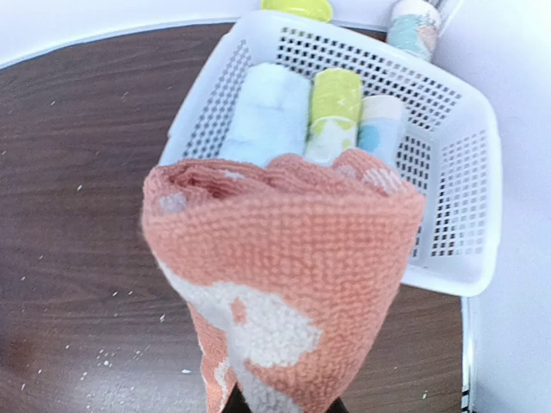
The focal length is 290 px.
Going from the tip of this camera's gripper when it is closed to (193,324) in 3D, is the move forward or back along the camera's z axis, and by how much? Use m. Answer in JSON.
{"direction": "forward", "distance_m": 0.212}

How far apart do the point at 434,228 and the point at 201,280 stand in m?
0.36

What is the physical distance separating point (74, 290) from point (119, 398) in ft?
0.48

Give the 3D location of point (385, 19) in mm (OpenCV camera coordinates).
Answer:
(199, -351, 451)

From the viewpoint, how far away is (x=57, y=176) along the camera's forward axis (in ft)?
1.08

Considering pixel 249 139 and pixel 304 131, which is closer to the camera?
pixel 249 139

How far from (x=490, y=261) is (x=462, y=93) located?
21.4cm

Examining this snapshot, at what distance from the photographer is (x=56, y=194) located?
32.4 centimetres

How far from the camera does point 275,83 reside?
1.020 feet

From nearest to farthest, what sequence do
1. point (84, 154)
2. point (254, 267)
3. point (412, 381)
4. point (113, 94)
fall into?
point (254, 267) < point (412, 381) < point (84, 154) < point (113, 94)

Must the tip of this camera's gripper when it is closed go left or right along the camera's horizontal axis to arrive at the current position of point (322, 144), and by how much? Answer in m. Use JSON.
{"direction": "right", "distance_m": 0.043}

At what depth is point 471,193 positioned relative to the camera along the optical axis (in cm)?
30.0

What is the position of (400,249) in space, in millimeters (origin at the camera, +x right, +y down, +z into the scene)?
(27, 10, 61)

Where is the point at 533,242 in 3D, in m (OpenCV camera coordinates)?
(0.326, 0.048, 0.275)

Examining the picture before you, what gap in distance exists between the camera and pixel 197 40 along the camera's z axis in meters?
0.41

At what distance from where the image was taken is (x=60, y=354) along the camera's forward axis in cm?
27.0

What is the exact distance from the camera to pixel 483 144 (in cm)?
29.9

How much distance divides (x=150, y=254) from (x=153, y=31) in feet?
1.23

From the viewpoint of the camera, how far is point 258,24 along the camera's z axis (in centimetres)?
30.6

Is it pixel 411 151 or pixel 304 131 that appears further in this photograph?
pixel 411 151

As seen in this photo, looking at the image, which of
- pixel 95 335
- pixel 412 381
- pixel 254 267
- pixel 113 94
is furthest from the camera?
pixel 113 94

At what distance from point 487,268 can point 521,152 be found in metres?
0.18

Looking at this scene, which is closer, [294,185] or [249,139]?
[294,185]

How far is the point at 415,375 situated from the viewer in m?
0.31

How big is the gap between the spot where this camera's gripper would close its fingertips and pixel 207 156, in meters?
0.24

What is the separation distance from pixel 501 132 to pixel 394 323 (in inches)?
12.02

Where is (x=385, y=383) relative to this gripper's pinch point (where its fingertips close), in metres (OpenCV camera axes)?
(0.131, 0.171, 0.213)
